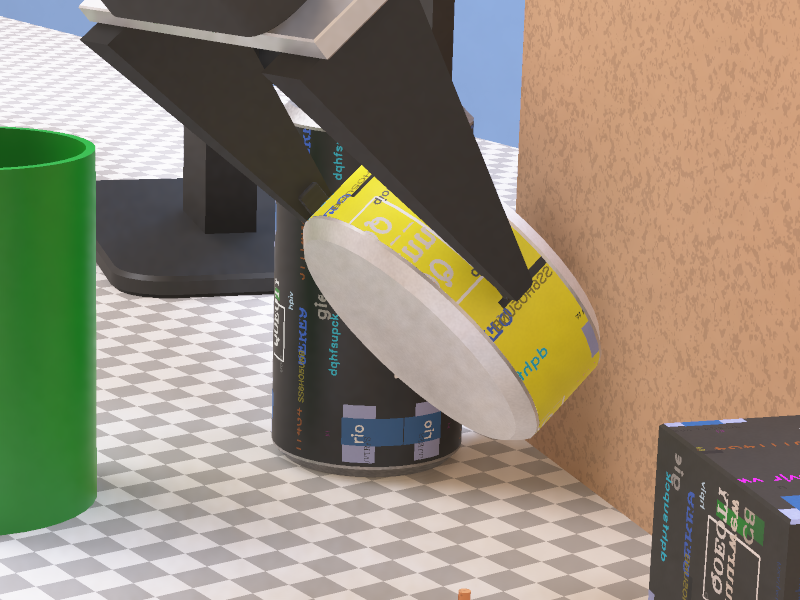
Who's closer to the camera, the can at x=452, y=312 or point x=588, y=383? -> can at x=452, y=312
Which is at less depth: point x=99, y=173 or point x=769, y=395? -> point x=769, y=395
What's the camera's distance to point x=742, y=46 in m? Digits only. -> 0.618
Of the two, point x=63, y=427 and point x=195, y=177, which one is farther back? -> point x=195, y=177
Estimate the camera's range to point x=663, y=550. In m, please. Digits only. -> 0.538
